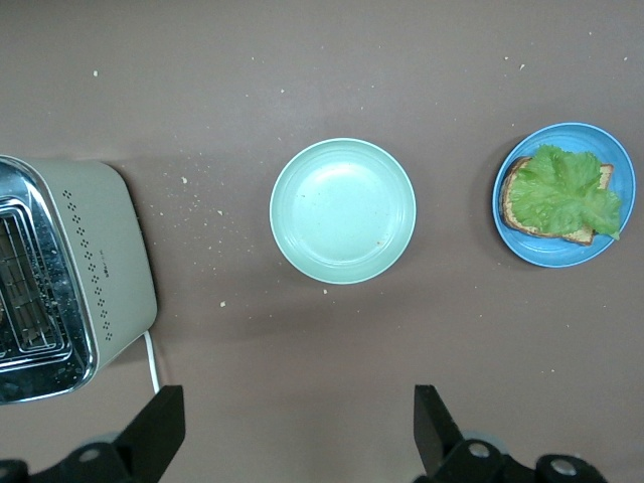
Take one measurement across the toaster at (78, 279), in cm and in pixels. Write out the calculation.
Real size ≈ 24.9 cm
Edges: (78, 162), (78, 387)
Size in pixels = 387 - 162 = 225 px
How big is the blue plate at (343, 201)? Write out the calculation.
Real size ≈ 19.8 cm
Edges: (342, 138), (342, 283)
Size in pixels = 283 - 138 = 145 px
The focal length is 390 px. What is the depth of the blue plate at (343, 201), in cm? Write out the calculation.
Depth = focal length · real size / size in pixels = 390 · 19.8 / 145 = 53.3 cm
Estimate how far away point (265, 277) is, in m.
0.565
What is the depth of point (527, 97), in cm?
52.8
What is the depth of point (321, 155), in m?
0.523
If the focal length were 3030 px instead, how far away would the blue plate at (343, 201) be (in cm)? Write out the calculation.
Depth = focal length · real size / size in pixels = 3030 · 19.8 / 145 = 413.8 cm
